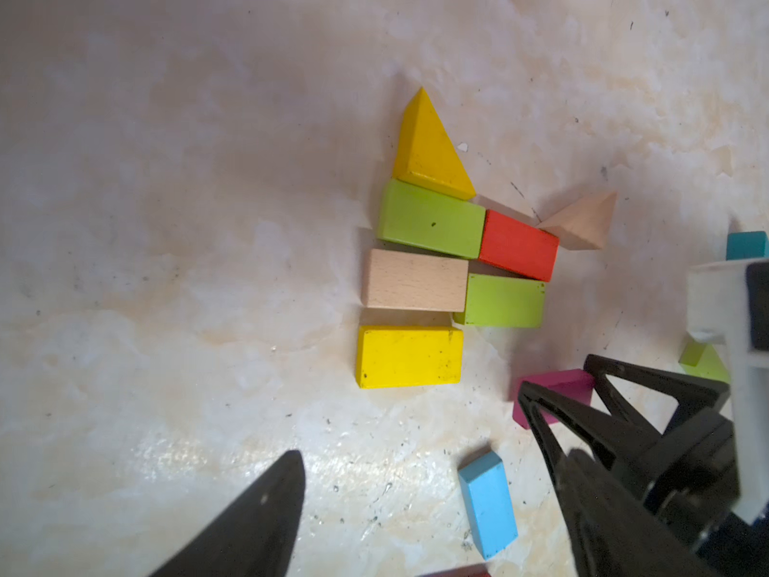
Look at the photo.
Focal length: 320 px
Input: Tell me the sideways distance I'd have to cover to line up with the red block located at (518, 244). Reply in plain English.
Output: Measured left/right from the fingertips, the red block located at (518, 244) sits 5.5 cm to the right.
Input: Operator question: how far should I jog the arm left/right and up/down to center on the tan triangular block located at (583, 222)? Reply in plain English.
Output: The alignment correction needed for the tan triangular block located at (583, 222) in the gripper frame is 9.7 cm to the right and 2.8 cm up.
Input: How much should the hand move in the plane perpendicular to the gripper's axis to point right at the lime green block located at (429, 219)? Reply in plain English.
Output: To point right at the lime green block located at (429, 219), I need to shift 0.1 cm to the left and 3.7 cm up.
Input: Determine the displacement, expressed in the gripper frame, that brings the fingertips to the yellow triangular block located at (429, 145). Reply in plain English.
Output: The end effector reaches the yellow triangular block located at (429, 145) with its fingertips after moving 0.1 cm to the left, 7.3 cm up and 11.2 cm forward.
Input: how far forward must the claw go to be level with the red block located at (518, 244)
Reply in plain English.
Output: Along where the gripper points, the separation between its tips and the red block located at (518, 244) is 13.3 cm.
Input: What is the remaining forward travel for the fingers to reach the lime green block located at (429, 219)? Reply in plain English.
Output: Counting only the direction the gripper points, the lime green block located at (429, 219) is ahead of the jaw tips by 11.4 cm.
Input: End effector frame, image vertical: up or down toward the red block located at (518, 244)? Reply in plain English.
Output: Aiming the end effector at the red block located at (518, 244) requires, in the camera image, a move up.
